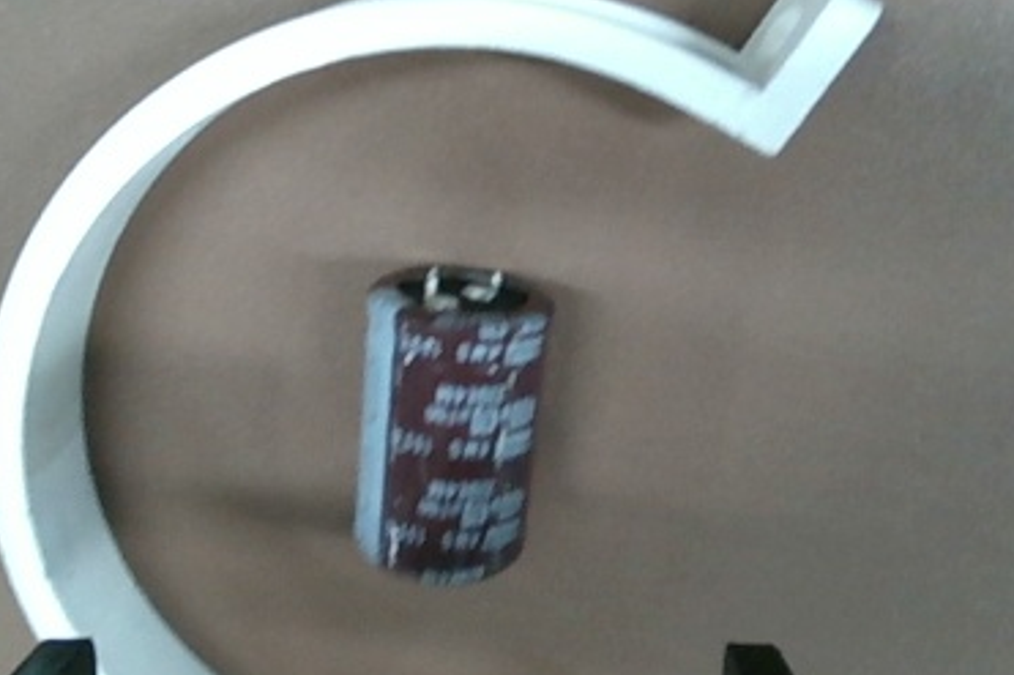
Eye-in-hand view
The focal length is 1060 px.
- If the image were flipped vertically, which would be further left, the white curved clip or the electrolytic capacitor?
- The white curved clip.
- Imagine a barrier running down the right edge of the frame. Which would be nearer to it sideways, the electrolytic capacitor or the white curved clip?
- The electrolytic capacitor.
